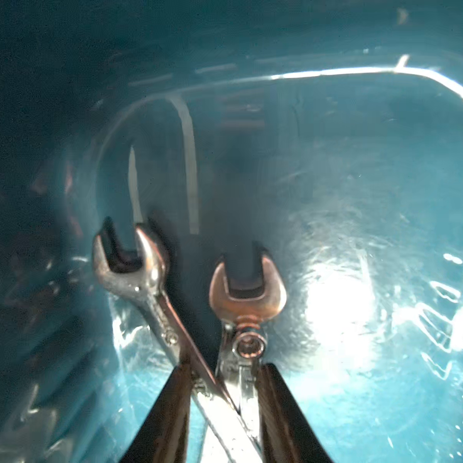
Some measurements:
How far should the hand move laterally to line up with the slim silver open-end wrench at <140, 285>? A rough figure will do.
Centering the tool tip on the slim silver open-end wrench at <140, 285> calls for a sideways translation of 3cm to the left.
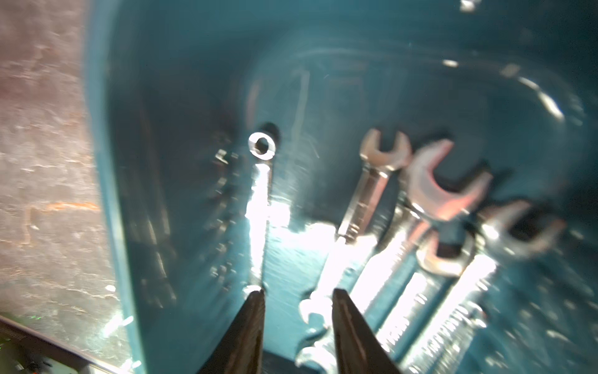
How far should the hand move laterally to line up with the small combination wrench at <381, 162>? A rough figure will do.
Centering the tool tip on the small combination wrench at <381, 162> calls for a sideways translation of 4cm to the right.
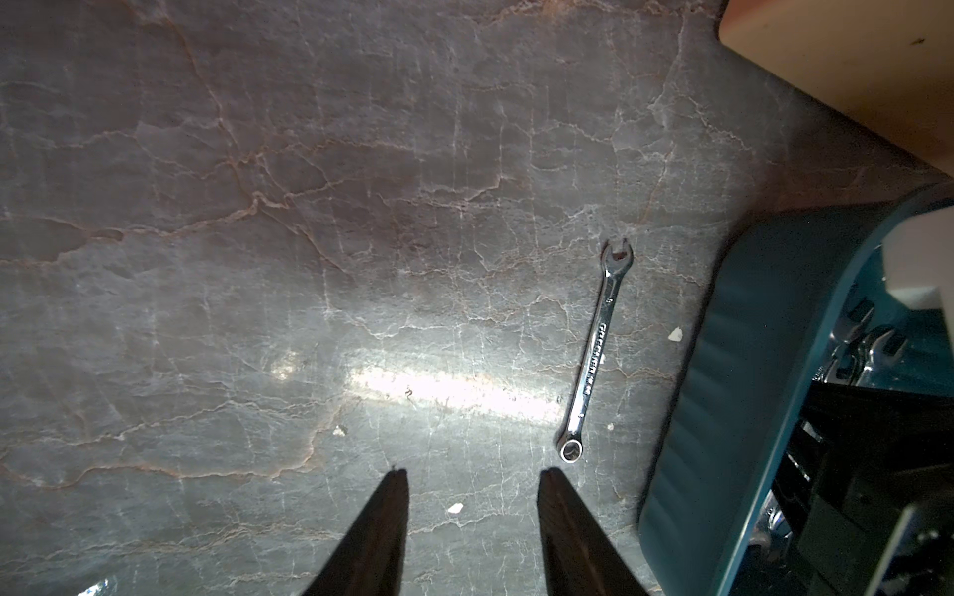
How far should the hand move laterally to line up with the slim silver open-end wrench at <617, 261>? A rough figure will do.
Centering the tool tip on the slim silver open-end wrench at <617, 261> calls for a sideways translation of 8cm to the right.
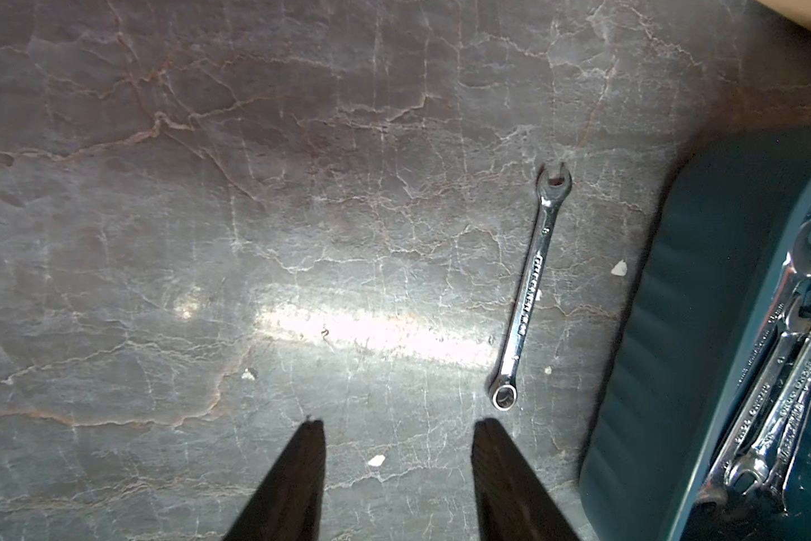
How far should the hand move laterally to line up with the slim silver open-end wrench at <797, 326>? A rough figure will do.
Centering the tool tip on the slim silver open-end wrench at <797, 326> calls for a sideways translation of 24cm to the right.
